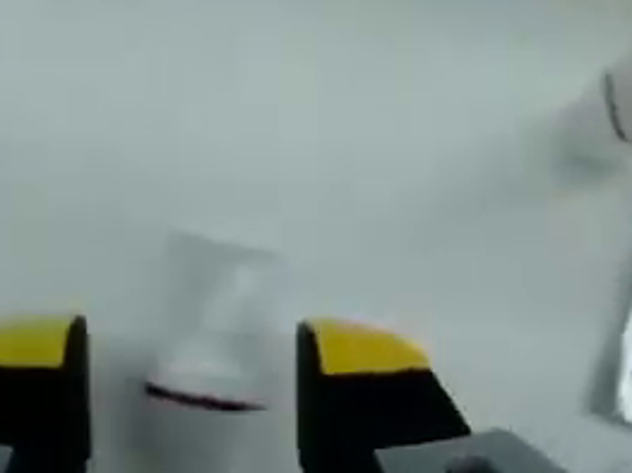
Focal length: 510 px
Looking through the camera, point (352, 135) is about 0.162 m away.
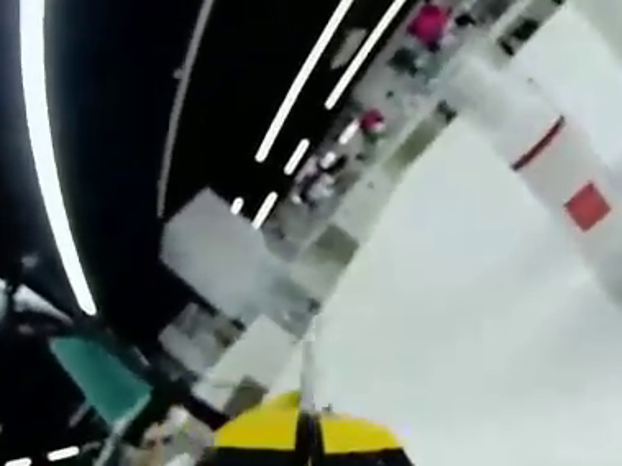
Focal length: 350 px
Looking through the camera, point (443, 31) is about 3.805 m away.
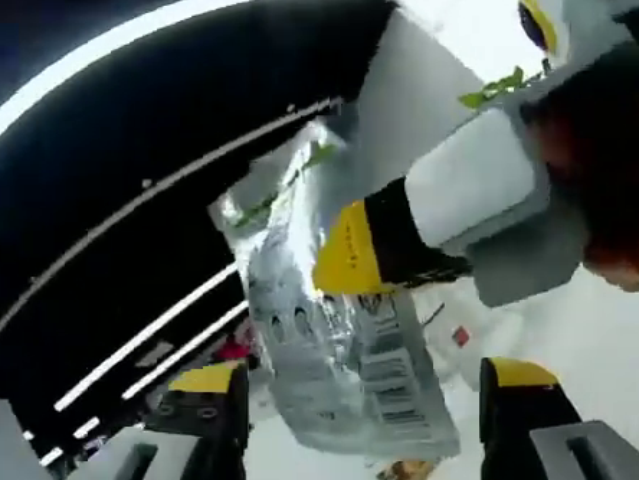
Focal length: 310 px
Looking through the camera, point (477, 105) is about 0.832 m away.
